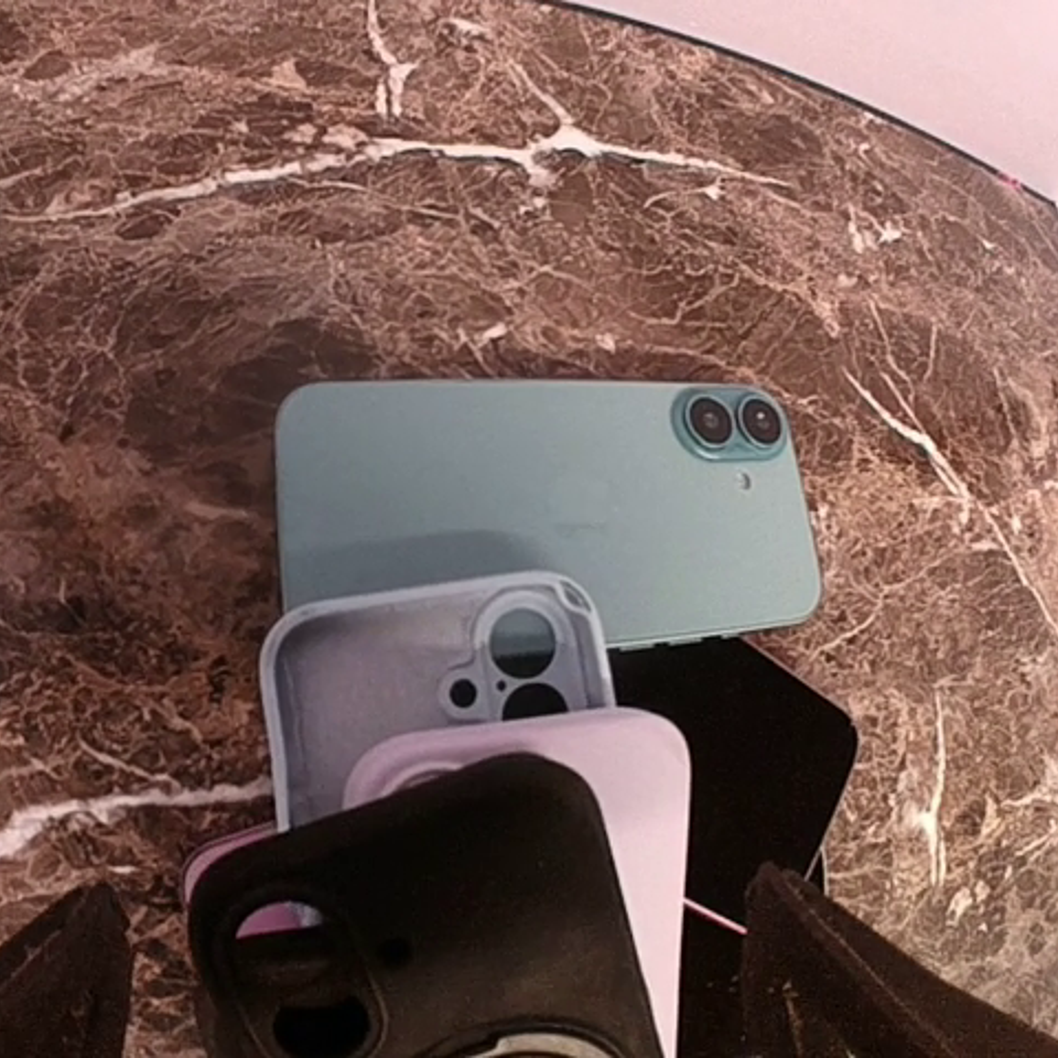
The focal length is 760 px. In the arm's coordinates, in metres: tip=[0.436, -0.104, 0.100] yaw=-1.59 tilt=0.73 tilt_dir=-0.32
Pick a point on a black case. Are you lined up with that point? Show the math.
Black case: at (466, 891)
Spot straight below the gripper: (395, 894)
Offset right in the image ≈ 0.013 m
Offset up in the image ≈ -0.001 m
Image right, in the arm's axes = (cos(yaw), sin(yaw)) = (cos(-1.59), sin(-1.59)) = (-0.019, -1.000)
Image up, in the arm's axes = (-sin(yaw), cos(yaw)) = (1.000, -0.019)
Move = offset right × image right + offset up × image up = 0.013 × (-0.019, -1.000) + (-0.001) × (1.000, -0.019) = (-0.001, -0.013) m
Target = tip + move = (0.436, -0.104) + (-0.001, -0.013) = (0.435, -0.117) m
Distance to move = √((-0.001)² + (-0.013)²) = 0.013 m
Lined up (within 0.02 m)? 0.013 < 0.02, so yes
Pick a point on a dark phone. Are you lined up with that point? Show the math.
Dark phone: at (774, 748)
Spot straight below the gripper: (395, 894)
Offset right in the image ≈ 0.114 m
Offset up in the image ≈ 0.019 m
Image right, in the arm's axes = (cos(yaw), sin(yaw)) = (cos(-1.59), sin(-1.59)) = (-0.019, -1.000)
Image up, in the arm's axes = (-sin(yaw), cos(yaw)) = (1.000, -0.019)
Move = offset right × image right + offset up × image up = 0.114 × (-0.019, -1.000) + 0.019 × (1.000, -0.019) = (0.017, -0.114) m
Target = tip + move = (0.436, -0.104) + (0.017, -0.114) = (0.453, -0.218) m
Distance to move = √(0.017² + (-0.114)²) = 0.115 m
Lined up (within 0.02 m)? 0.115 ≥ 0.02, so no
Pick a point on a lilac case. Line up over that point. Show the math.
Lilac case: at (627, 750)
Spot straight below the gripper: (395, 894)
Offset right in the image ≈ 0.052 m
Offset up in the image ≈ 0.023 m
Image right, in the arm's axes = (cos(yaw), sin(yaw)) = (cos(-1.59), sin(-1.59)) = (-0.019, -1.000)
Image up, in the arm's axes = (-sin(yaw), cos(yaw)) = (1.000, -0.019)
Move = offset right × image right + offset up × image up = 0.052 × (-0.019, -1.000) + 0.023 × (1.000, -0.019) = (0.022, -0.052) m
Target = tip + move = (0.436, -0.104) + (0.022, -0.052) = (0.458, -0.156) m
Distance to move = √(0.022² + (-0.052)²) = 0.056 m
Lined up before the move (within 0.02 m)? 0.056 ≥ 0.02, so no
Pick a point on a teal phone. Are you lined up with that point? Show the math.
Teal phone: at (655, 494)
Spot straight below the gripper: (395, 894)
Offset right in the image ≈ 0.076 m
Offset up in the image ≈ 0.086 m
Image right, in the arm's axes = (cos(yaw), sin(yaw)) = (cos(-1.59), sin(-1.59)) = (-0.019, -1.000)
Image up, in the arm's axes = (-sin(yaw), cos(yaw)) = (1.000, -0.019)
Move = offset right × image right + offset up × image up = 0.076 × (-0.019, -1.000) + 0.086 × (1.000, -0.019) = (0.085, -0.078) m
Target = tip + move = (0.436, -0.104) + (0.085, -0.078) = (0.521, -0.182) m
Distance to move = √(0.085² + (-0.078)²) = 0.115 m
Lined up (within 0.02 m)? 0.115 ≥ 0.02, so no
